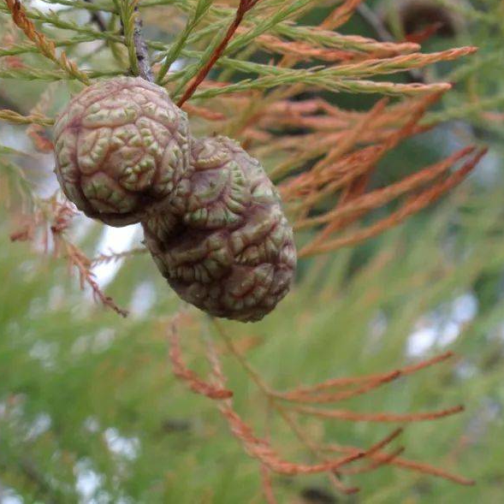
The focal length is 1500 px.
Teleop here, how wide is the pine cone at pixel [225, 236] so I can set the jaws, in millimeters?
19 millimeters
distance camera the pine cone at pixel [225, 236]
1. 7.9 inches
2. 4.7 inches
1
